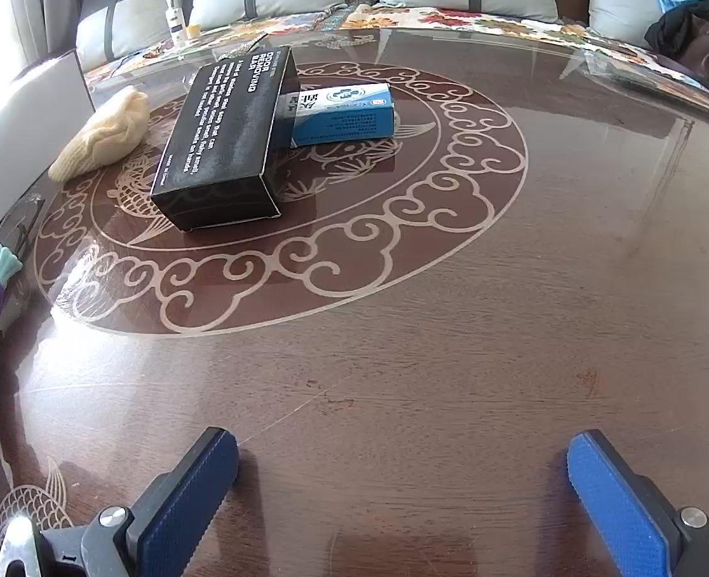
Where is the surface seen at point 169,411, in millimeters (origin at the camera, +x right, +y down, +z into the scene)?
(-67, 42, 124)

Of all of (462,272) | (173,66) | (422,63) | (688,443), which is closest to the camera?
(688,443)

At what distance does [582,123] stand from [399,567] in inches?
12.01

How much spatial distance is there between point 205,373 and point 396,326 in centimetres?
7.2

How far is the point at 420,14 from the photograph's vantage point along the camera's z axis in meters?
0.851

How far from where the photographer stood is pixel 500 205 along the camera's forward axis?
0.588 feet

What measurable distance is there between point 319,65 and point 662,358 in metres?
0.382

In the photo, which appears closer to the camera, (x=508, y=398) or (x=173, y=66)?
(x=508, y=398)

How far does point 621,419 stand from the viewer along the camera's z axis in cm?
10.4

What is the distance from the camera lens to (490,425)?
0.363 ft

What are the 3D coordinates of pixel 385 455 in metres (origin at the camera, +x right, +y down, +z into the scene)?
(0.008, 0.049, 0.109)

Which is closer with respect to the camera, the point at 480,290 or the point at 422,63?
the point at 480,290

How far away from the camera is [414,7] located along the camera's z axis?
93.9 centimetres

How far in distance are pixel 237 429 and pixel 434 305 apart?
8.3 centimetres

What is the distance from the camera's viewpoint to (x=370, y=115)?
21.7 centimetres

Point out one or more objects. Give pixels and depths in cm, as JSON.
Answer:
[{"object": "small bottle", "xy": [176, 18], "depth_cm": 86.6}]

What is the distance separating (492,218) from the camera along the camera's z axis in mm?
173

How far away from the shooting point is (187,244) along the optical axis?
0.182 meters
